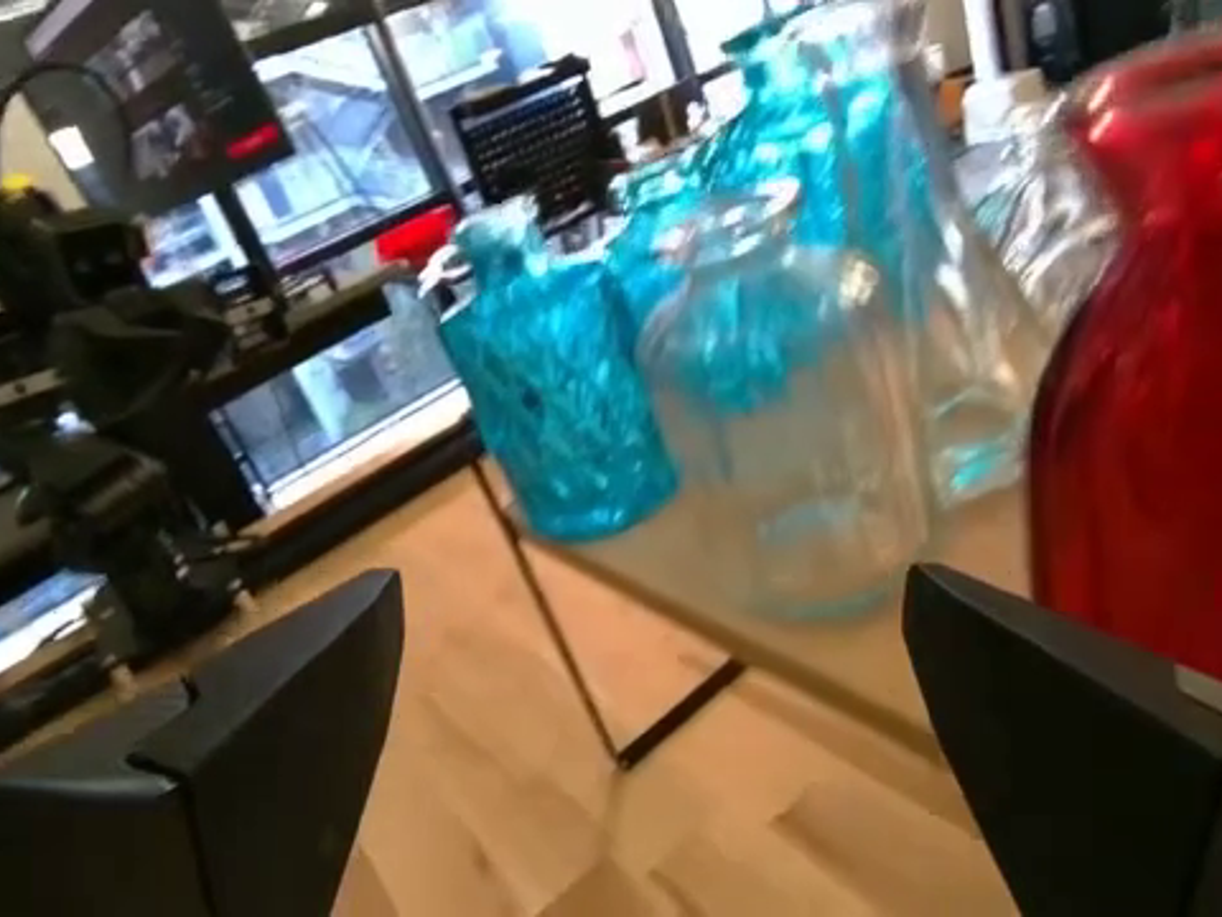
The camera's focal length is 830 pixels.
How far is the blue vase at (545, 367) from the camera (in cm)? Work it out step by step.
True size ≈ 11.2 cm
Opposite edges: (493, 210), (602, 537)
Size in pixels = √((602 - 493)² + (537 - 210)²) = 345 px
Distance from the camera = focal length · true size / size in pixels = 830 · 11.2 / 345 = 26.9 cm
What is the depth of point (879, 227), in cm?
22.4
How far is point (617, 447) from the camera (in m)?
0.275
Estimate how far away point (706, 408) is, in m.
0.191
